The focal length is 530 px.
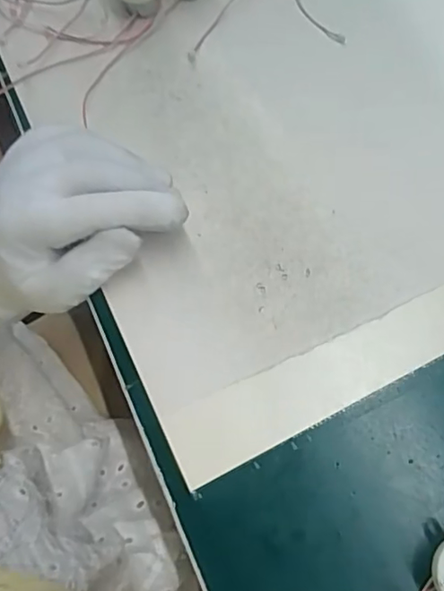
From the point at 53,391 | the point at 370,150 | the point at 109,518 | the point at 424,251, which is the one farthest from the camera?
the point at 53,391

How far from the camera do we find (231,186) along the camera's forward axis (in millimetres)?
329

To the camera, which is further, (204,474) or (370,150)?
(370,150)

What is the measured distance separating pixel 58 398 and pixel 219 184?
0.666 feet

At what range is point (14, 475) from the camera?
30.0cm

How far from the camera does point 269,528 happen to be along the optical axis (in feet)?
0.843

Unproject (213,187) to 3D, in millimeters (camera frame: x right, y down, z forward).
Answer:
(-1, -65, 330)

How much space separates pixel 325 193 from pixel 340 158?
3.0cm

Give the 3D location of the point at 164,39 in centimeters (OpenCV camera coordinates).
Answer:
(-3.3, -17.2, 37.5)

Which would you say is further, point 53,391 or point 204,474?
point 53,391

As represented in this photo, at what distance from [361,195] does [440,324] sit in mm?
92

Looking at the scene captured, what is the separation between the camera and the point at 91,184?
297 millimetres

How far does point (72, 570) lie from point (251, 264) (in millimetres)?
177

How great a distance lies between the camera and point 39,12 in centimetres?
39.2

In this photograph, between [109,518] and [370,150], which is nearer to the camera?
[370,150]

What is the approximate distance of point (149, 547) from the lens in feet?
1.144

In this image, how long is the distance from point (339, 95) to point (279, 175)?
8.0cm

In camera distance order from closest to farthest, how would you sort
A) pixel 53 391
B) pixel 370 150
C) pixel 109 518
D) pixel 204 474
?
pixel 204 474 < pixel 370 150 < pixel 109 518 < pixel 53 391

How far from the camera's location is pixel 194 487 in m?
0.269

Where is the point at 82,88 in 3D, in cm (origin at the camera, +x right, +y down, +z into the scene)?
(-8.3, -13.4, 37.2)

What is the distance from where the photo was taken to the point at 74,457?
37.3 cm

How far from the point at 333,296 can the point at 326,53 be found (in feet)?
0.605

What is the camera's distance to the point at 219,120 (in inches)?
13.74
